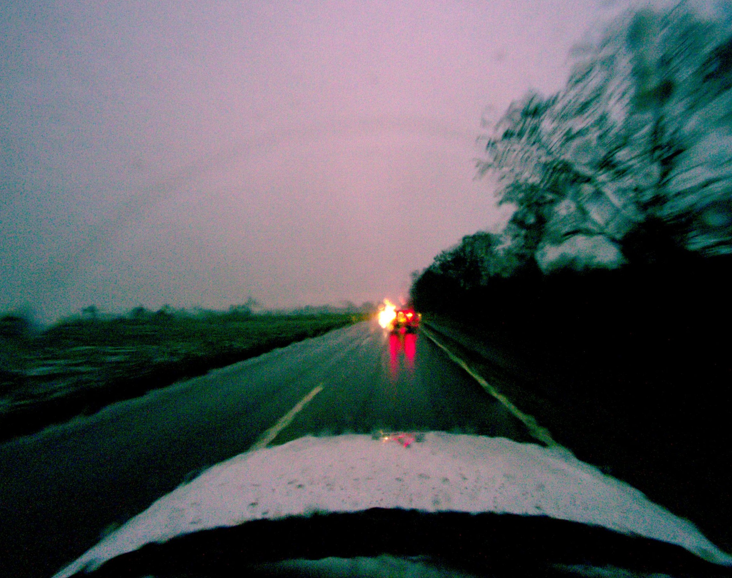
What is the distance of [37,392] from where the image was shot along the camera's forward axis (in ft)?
40.7

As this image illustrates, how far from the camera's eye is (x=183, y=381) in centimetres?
813

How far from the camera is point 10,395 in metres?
12.3

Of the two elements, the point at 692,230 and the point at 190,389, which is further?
the point at 692,230

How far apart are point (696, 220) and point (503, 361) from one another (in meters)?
6.67

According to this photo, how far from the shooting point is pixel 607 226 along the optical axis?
14802 millimetres

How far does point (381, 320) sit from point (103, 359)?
1795 centimetres

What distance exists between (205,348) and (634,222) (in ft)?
90.9

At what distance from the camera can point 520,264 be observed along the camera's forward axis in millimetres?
19366

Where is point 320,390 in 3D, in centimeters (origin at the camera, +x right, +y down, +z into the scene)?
(-85, 197, 645)

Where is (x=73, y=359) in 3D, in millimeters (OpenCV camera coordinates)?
(-18498, 4537, 22698)

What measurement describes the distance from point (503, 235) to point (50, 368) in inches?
1209

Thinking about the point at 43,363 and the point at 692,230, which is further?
the point at 43,363

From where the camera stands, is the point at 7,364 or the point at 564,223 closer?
the point at 564,223

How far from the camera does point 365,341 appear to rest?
15.6 m

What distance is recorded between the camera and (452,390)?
5.92 metres

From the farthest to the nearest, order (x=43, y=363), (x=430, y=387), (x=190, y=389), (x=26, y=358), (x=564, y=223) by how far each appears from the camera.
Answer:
(x=26, y=358) → (x=43, y=363) → (x=564, y=223) → (x=190, y=389) → (x=430, y=387)

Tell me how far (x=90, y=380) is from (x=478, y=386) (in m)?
15.6

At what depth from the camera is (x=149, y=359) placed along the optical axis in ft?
68.2

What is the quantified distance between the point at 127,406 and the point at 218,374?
3.17 metres

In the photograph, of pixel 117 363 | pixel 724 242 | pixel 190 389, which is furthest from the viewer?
pixel 117 363

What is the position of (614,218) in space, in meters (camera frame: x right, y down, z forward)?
(11.21, -3.11, 14.15)

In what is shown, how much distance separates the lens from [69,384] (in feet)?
45.9
